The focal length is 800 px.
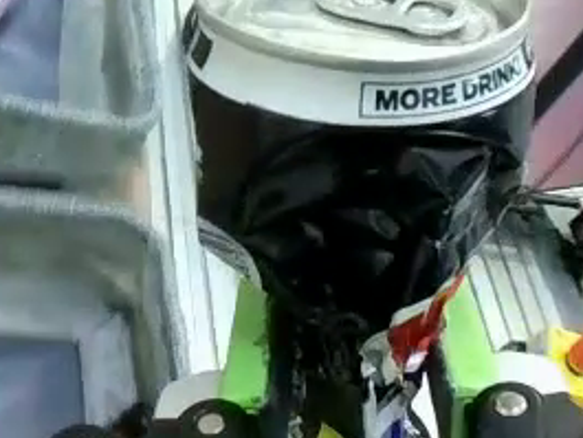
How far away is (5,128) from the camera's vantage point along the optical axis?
1.326 feet

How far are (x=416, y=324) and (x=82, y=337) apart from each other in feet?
1.181

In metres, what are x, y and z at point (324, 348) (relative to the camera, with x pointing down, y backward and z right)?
(0.020, -0.123, 0.005)

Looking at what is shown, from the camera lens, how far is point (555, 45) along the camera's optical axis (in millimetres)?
965

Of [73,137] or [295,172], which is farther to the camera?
[73,137]

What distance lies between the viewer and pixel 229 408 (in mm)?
113

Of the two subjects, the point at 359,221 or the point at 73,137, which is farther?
the point at 73,137

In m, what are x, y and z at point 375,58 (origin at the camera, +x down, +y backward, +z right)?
(-0.020, -0.100, 0.011)

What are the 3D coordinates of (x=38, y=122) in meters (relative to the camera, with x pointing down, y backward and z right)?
(-0.050, -0.407, -0.134)

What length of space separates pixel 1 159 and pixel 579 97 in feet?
2.280

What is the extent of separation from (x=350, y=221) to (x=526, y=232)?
31.35 inches

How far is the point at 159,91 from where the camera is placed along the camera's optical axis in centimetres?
46.2

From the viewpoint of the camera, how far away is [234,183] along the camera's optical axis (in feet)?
0.368

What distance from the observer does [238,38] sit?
106mm

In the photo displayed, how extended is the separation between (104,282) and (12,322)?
5.8 cm

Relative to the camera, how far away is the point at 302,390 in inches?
5.05

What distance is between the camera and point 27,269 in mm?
437

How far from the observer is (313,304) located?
0.386 ft

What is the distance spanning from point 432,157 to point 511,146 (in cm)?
1.3

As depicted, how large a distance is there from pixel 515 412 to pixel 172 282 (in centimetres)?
30.9
